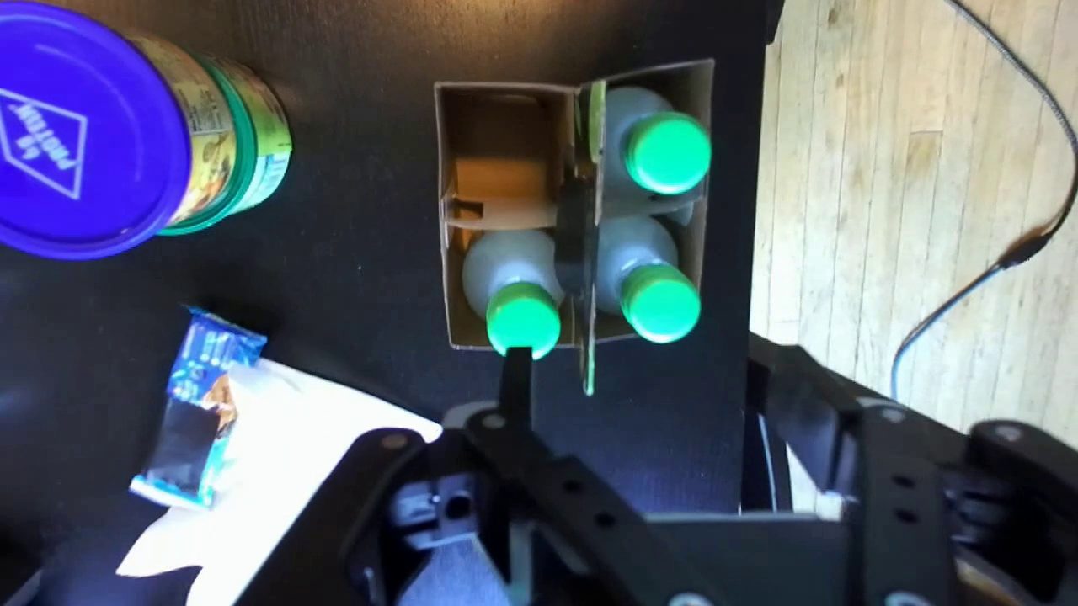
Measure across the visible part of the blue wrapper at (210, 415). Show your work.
Real size ≈ 4.1 cm
Edges: (166, 401), (234, 424)
Size in pixels = √((234 - 166)² + (424 - 401)²) = 72 px
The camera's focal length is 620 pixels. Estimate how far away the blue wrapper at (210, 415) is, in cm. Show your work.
Distance = focal length × real size / size in pixels = 620 × 4.1 / 72 = 35.3 cm
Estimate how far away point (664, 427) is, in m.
0.415
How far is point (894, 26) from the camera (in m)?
1.101
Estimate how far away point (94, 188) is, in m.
0.222
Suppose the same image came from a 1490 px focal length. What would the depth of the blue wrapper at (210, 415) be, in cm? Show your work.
Distance = focal length × real size / size in pixels = 1490 × 4.1 / 72 = 84.8 cm
